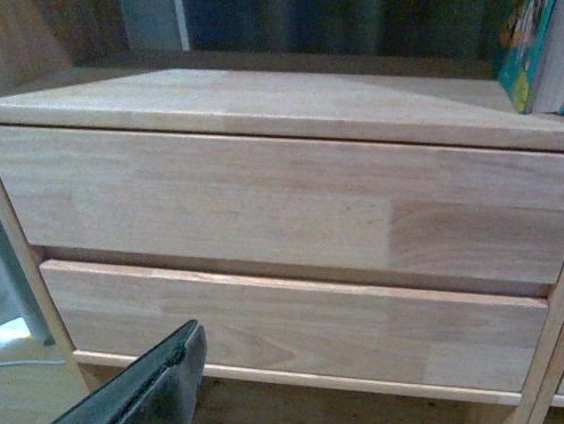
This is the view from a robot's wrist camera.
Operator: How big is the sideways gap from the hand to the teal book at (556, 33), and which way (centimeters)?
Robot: 16.2 cm right
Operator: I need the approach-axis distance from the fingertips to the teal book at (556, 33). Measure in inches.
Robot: 12.7 in
